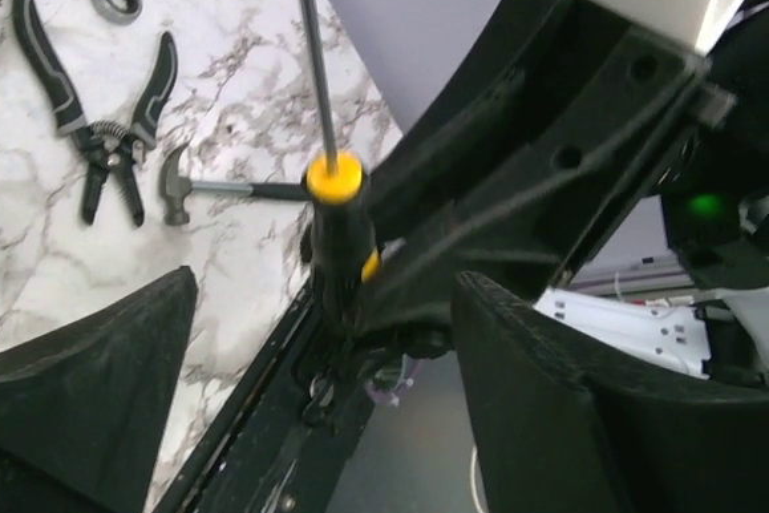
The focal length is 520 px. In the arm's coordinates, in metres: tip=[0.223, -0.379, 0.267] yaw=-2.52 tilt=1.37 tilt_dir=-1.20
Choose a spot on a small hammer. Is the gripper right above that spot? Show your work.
Small hammer: at (174, 186)
Where the gripper would land: (5, 354)
Offset right in the picture ≈ 0.083 m
Offset up in the picture ≈ 0.131 m
Picture right, in the arm's axes = (cos(yaw), sin(yaw)) = (cos(-2.52), sin(-2.52)) = (-0.813, -0.582)
Picture up, in the arm's axes = (-sin(yaw), cos(yaw)) = (0.582, -0.813)
Move = offset right × picture right + offset up × picture up = 0.083 × (-0.813, -0.582) + 0.131 × (0.582, -0.813) = (0.009, -0.155) m
New position = tip + move = (0.223, -0.379) + (0.009, -0.155) = (0.232, -0.534) m
Length of the move = √(0.009² + (-0.155)²) = 0.155 m
Lined up (within 0.02 m)? 0.155 ≥ 0.02, so no
